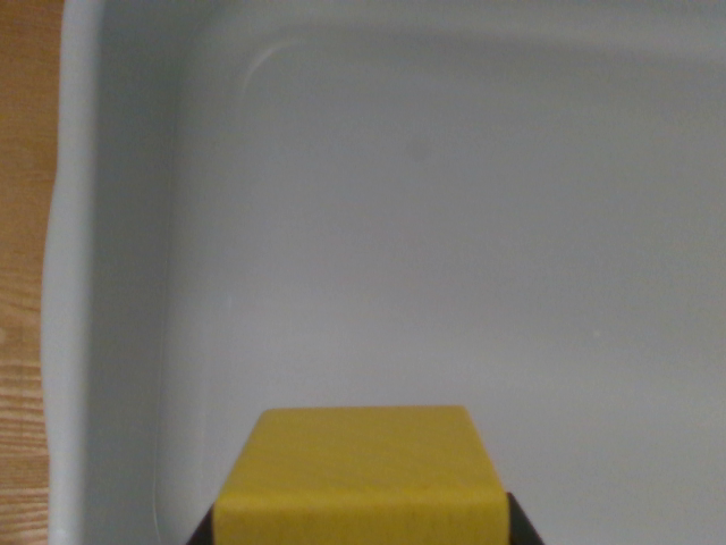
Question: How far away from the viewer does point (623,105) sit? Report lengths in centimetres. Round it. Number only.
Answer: 43

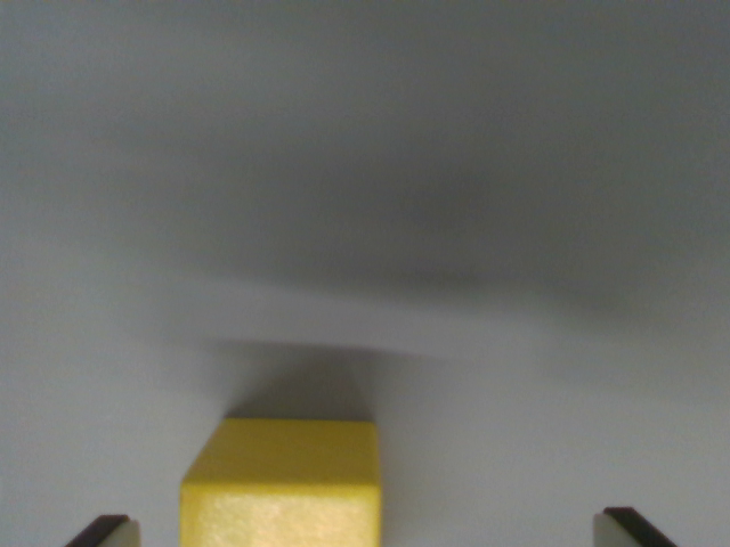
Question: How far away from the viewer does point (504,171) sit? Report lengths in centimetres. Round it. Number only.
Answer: 19

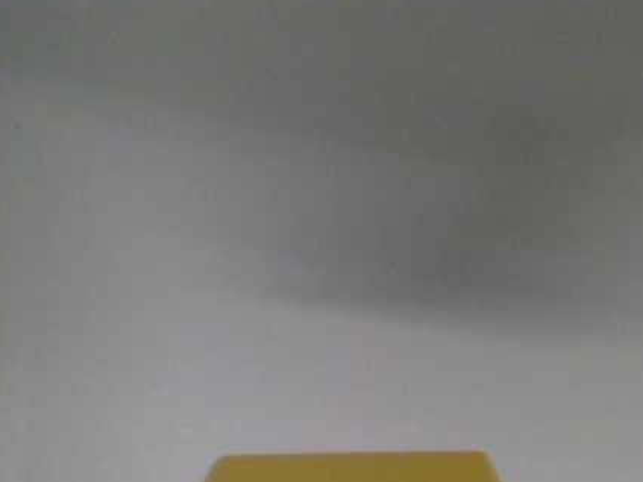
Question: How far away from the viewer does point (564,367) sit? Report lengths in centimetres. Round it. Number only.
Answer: 24

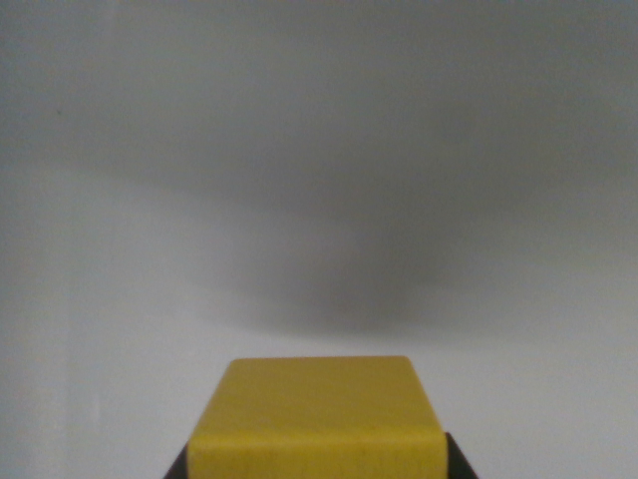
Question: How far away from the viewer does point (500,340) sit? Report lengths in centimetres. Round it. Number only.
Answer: 21

